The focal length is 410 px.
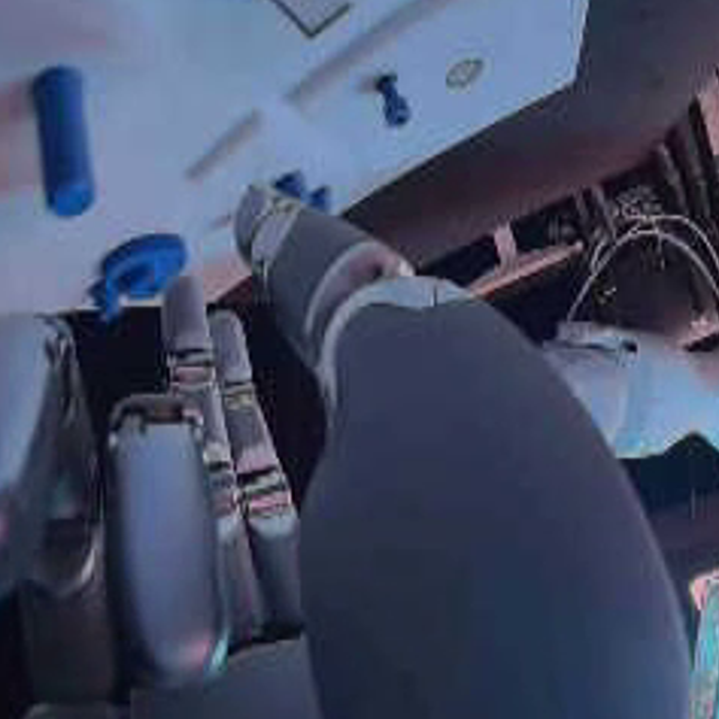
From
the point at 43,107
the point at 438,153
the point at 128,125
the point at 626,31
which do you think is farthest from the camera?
the point at 438,153

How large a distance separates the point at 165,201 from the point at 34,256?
82 mm

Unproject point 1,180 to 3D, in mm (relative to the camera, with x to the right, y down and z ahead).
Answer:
(-149, -64, 126)

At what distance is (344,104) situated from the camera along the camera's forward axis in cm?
20.1

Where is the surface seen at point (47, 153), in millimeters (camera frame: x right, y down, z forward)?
(-93, -52, 96)

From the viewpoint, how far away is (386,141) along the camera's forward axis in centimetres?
26.0

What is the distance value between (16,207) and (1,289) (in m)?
0.078

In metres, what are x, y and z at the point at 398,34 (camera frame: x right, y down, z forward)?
(0.019, -0.118, 0.164)

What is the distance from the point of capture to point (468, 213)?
1.727ft

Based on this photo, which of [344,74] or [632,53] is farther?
[632,53]

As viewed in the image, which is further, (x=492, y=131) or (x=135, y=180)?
(x=492, y=131)

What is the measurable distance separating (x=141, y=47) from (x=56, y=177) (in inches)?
2.11

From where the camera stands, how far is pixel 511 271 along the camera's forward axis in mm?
1581

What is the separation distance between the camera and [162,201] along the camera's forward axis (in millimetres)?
213

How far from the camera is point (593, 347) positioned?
0.394 m

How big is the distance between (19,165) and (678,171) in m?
0.756

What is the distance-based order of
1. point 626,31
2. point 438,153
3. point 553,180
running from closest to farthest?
point 626,31
point 438,153
point 553,180

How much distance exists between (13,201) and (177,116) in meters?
0.083

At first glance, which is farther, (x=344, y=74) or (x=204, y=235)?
(x=204, y=235)

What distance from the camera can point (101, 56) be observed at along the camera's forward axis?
0.365 ft

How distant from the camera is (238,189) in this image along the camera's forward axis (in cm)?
23.7

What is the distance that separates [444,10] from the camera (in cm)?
15.7

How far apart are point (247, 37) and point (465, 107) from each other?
166mm
